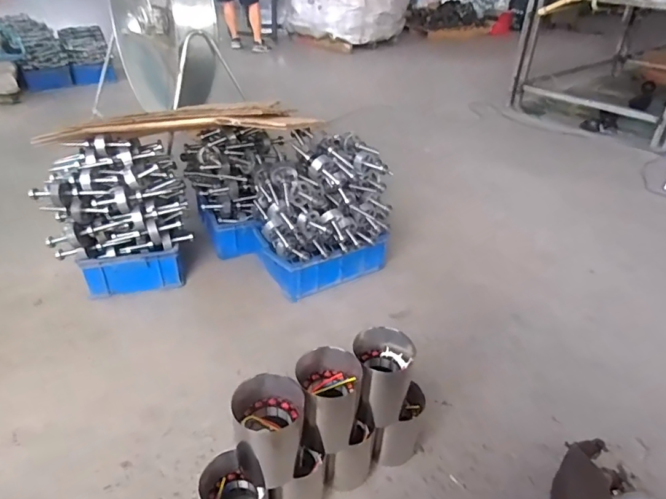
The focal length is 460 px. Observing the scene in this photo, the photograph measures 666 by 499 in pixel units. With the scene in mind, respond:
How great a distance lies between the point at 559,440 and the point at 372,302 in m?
0.612

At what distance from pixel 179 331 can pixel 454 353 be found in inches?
31.71

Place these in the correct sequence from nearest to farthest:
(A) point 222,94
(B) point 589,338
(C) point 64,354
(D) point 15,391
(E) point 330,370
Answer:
(E) point 330,370, (D) point 15,391, (C) point 64,354, (B) point 589,338, (A) point 222,94

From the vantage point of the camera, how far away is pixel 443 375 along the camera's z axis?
121.8 cm

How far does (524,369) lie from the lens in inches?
51.35

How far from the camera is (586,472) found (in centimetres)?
84.9

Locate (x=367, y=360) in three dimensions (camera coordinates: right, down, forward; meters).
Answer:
(0.070, 0.228, 0.945)

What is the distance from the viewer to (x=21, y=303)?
1.355m

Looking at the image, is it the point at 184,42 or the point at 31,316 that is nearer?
the point at 31,316

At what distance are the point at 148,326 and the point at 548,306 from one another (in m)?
1.228

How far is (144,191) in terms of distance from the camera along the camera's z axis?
1.346 m

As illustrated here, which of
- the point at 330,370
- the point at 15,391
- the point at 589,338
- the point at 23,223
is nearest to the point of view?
the point at 330,370

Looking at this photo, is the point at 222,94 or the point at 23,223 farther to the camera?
the point at 222,94

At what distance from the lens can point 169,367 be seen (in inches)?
47.93

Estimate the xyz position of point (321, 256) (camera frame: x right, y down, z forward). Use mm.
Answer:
(-36, 22, 1436)

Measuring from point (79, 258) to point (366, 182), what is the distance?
890 mm

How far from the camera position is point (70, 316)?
134.3 centimetres

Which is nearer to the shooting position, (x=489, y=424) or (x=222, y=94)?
(x=489, y=424)

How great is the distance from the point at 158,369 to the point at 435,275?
95.7 cm

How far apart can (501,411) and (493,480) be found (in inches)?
8.06

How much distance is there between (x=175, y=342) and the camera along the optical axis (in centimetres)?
130.0

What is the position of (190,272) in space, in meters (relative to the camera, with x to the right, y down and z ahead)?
(-0.480, 0.077, 1.541)

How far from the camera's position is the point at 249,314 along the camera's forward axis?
55.55 inches
